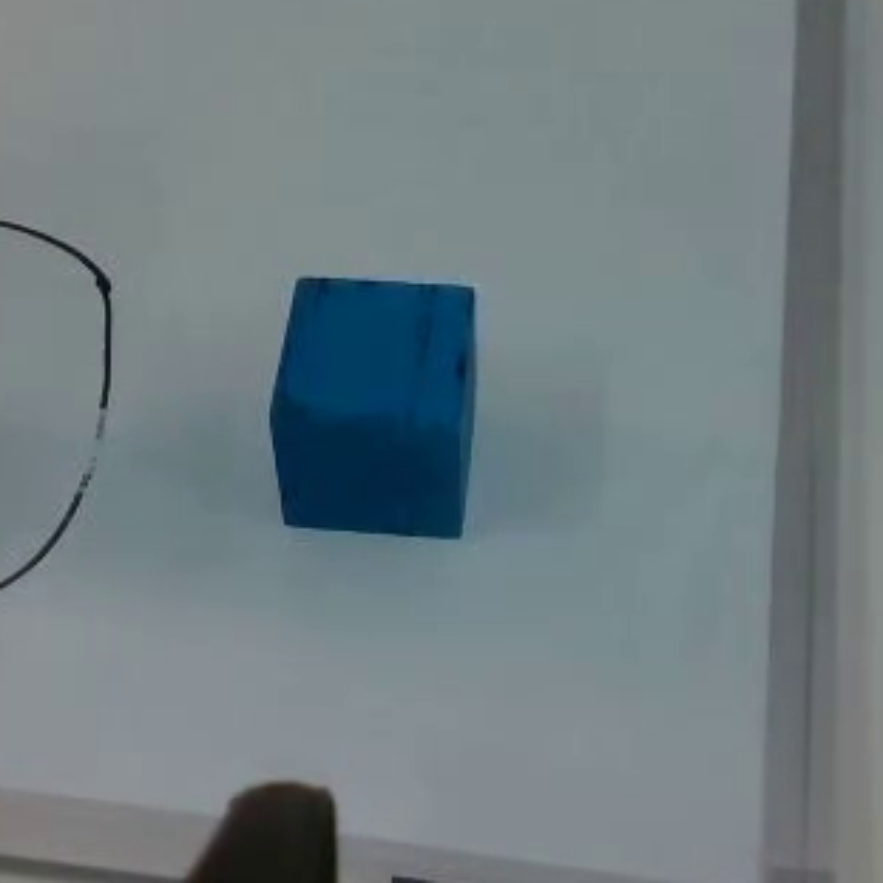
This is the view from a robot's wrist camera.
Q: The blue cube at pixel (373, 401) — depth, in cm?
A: 43.0
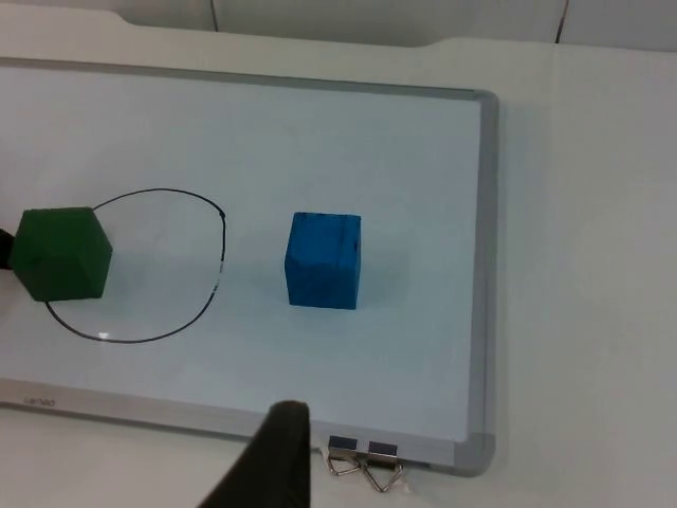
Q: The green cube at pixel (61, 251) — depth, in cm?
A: 44.1
